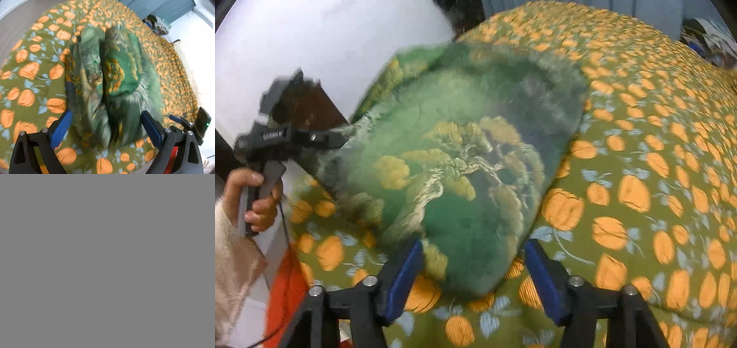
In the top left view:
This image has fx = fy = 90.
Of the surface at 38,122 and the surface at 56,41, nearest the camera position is the surface at 38,122.
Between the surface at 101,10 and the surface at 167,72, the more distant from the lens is the surface at 167,72.
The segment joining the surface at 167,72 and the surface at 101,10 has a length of 96.8 centimetres.
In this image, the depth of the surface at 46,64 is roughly 20.4 centimetres.
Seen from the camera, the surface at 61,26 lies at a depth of 26.0 centimetres.
